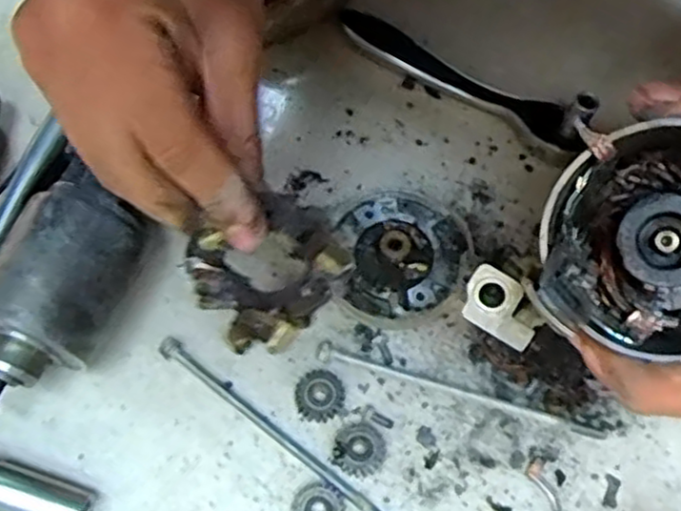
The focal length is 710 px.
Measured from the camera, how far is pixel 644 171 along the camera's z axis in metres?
0.216

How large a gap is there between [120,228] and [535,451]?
197 millimetres

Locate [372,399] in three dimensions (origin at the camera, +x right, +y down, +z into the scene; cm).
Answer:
(1.4, 6.3, 31.0)

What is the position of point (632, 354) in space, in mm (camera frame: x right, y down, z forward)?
(79, 27, 192)

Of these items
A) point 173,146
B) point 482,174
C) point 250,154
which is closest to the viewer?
point 173,146

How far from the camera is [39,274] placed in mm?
271

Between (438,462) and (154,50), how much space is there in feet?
0.647

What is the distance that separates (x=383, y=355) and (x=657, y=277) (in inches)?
5.80

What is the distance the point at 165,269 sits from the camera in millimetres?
332

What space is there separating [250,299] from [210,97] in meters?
0.074

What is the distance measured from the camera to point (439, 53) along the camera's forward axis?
15.85 inches

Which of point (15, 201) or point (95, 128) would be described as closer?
point (95, 128)

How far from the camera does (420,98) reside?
0.383m

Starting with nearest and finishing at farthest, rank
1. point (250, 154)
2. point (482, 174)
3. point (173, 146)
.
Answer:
point (173, 146) → point (250, 154) → point (482, 174)

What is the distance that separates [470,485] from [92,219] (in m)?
0.188

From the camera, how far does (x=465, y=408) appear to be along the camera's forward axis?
1.016 ft

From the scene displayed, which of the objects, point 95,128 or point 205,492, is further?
point 205,492

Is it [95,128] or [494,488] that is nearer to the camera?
[95,128]

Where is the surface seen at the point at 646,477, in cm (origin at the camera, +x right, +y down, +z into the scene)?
(12.9, 9.3, 30.1)

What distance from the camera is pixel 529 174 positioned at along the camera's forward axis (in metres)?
0.364

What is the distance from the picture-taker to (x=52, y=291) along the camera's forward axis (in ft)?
0.888

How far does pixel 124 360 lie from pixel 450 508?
0.152 meters

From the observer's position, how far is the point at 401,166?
0.364 m
